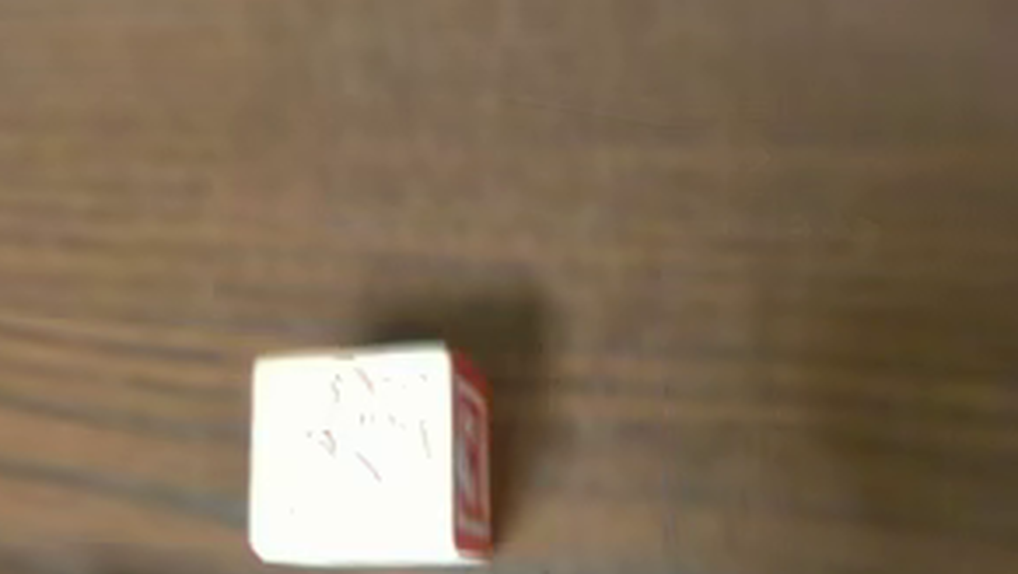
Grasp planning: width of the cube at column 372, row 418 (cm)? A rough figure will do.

4

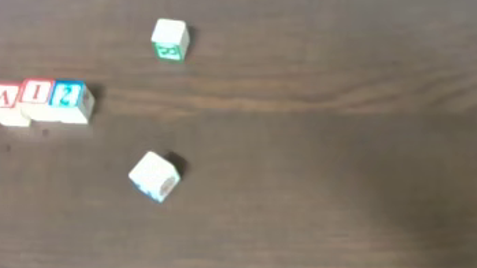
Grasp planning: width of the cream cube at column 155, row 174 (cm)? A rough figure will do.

4

